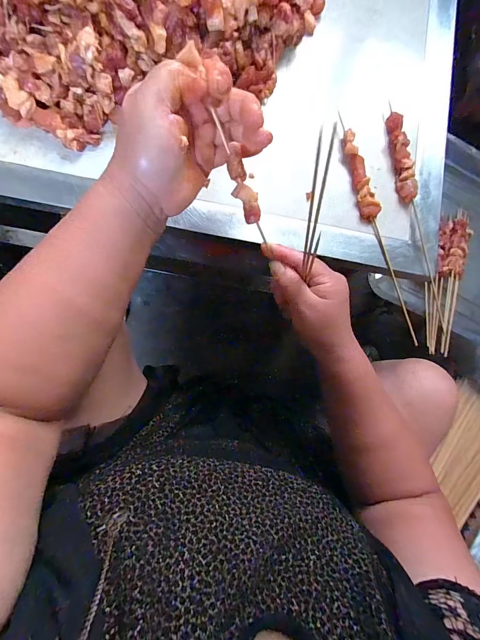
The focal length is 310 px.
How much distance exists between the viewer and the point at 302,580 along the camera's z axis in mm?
216

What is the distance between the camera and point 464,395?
2.035ft

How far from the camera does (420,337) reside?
0.523 metres

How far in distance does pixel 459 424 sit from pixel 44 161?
81.0cm

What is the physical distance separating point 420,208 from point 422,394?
0.775 feet

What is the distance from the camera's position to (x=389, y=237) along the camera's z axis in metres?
0.367

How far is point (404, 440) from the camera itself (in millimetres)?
345

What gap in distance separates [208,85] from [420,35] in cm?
38.8

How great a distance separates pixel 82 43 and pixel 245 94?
189 mm

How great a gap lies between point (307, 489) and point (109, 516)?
165 millimetres

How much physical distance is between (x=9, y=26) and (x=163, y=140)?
260 mm

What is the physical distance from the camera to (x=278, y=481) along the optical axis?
0.278 m

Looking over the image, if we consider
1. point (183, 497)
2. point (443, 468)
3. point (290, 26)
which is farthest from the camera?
point (443, 468)

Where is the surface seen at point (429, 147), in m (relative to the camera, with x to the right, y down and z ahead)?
(0.241, -0.221, 0.392)

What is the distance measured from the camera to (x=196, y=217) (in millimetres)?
348

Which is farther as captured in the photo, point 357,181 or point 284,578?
point 357,181

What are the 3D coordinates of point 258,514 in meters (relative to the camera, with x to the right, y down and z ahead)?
(0.015, 0.151, 0.245)

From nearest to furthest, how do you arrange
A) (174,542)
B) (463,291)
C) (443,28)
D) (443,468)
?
1. (174,542)
2. (443,28)
3. (443,468)
4. (463,291)

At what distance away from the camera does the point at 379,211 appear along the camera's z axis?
0.363m

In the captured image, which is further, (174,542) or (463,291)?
(463,291)

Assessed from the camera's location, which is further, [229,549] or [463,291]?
[463,291]

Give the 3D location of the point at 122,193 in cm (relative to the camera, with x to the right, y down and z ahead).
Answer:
(-8.5, -9.2, 22.5)

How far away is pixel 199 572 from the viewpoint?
197mm
